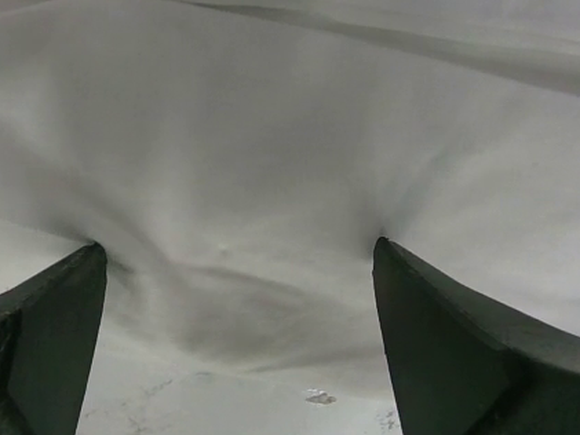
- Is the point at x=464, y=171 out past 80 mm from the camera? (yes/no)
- yes
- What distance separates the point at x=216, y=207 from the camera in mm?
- ~146 mm
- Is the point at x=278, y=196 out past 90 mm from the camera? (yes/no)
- yes
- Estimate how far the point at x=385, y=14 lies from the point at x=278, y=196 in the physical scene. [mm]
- ~54 mm
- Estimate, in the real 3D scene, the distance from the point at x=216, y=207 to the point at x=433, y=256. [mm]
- ~66 mm
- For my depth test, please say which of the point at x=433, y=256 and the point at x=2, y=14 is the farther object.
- the point at x=433, y=256
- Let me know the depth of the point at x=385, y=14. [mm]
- ~115 mm
